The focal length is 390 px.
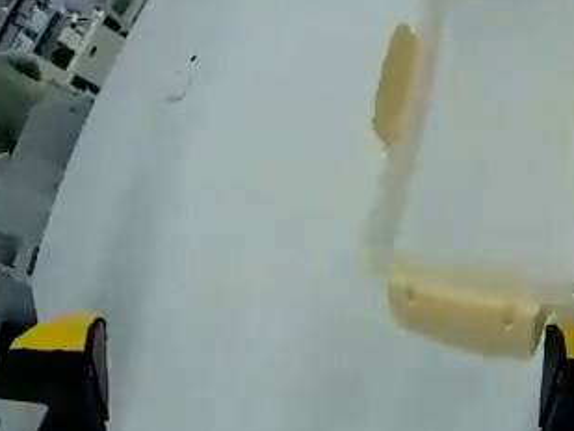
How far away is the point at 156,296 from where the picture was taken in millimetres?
333

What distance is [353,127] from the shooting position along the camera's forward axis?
0.720 ft

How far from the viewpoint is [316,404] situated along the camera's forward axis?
0.602ft

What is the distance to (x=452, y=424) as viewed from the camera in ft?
0.437

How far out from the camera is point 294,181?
24.4cm

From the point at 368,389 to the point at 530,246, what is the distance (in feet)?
0.309

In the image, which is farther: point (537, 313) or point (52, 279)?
point (52, 279)

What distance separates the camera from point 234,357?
0.776 ft

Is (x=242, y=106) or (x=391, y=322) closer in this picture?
(x=391, y=322)

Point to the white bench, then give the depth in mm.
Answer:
[244, 244], 262 mm

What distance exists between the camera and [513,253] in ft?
0.446

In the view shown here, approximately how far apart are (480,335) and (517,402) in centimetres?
3.2

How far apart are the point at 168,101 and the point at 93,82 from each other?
253.1 centimetres

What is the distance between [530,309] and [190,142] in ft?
1.073

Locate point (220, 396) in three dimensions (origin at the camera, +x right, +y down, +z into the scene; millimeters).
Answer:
(-45, 120, 236)

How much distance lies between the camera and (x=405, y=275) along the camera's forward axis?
16.8cm

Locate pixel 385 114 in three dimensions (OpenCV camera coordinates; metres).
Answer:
(0.044, -0.045, 0.168)

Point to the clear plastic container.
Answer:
(502, 149)

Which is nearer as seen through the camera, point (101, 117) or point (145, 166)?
point (145, 166)
